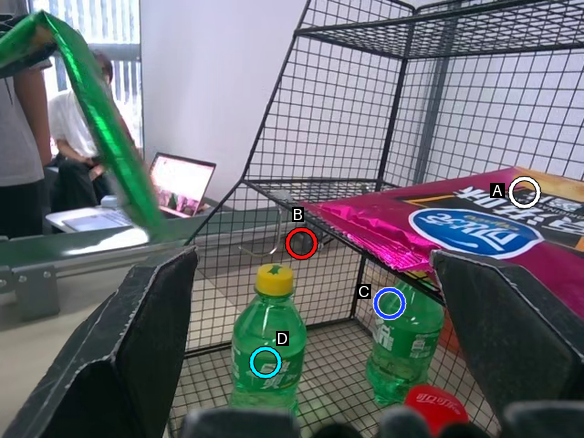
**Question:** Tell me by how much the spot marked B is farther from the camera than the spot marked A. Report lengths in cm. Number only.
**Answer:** 48.4

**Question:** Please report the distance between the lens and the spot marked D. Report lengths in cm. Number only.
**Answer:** 27.1

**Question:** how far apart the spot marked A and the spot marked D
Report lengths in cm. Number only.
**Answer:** 20.7

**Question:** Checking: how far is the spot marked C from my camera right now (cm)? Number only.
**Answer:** 33.4

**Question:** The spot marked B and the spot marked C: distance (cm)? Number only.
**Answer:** 36.2

